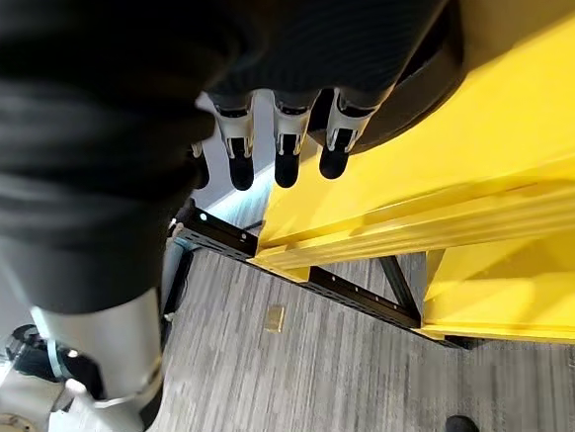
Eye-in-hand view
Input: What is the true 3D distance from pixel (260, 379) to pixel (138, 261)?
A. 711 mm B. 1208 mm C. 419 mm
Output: B
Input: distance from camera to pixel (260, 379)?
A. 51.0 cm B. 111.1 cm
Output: B
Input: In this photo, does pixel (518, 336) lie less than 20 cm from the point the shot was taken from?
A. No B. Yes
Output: A
